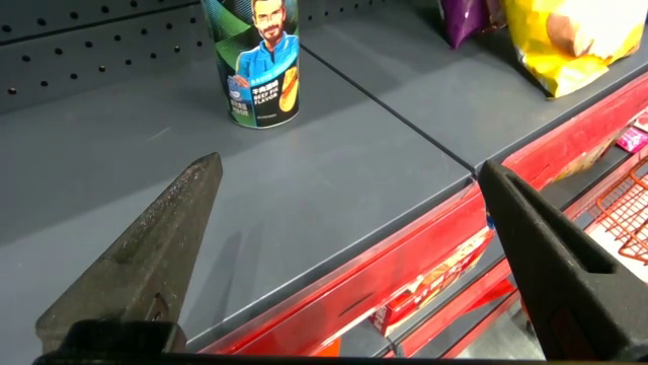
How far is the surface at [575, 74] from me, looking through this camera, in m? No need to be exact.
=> 0.30 m
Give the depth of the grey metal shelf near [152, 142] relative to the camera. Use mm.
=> 265 mm
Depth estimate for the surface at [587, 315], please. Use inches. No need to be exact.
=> 3 in
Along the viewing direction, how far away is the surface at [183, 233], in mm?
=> 96 mm
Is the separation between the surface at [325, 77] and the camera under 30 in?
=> Yes
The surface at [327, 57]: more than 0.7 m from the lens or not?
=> No
